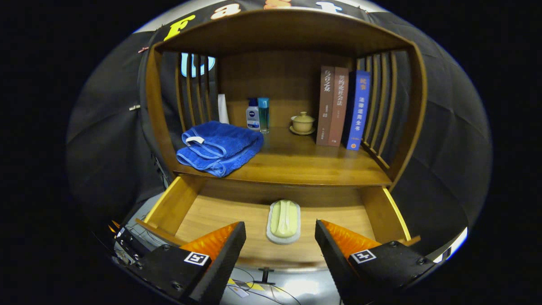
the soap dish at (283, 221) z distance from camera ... 28.0 centimeters
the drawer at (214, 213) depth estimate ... 32.9 centimeters
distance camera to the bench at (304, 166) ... 32.4 centimeters
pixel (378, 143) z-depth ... 33.1 centimeters
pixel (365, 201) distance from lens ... 31.2 centimeters
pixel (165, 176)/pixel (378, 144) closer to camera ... pixel (378, 144)
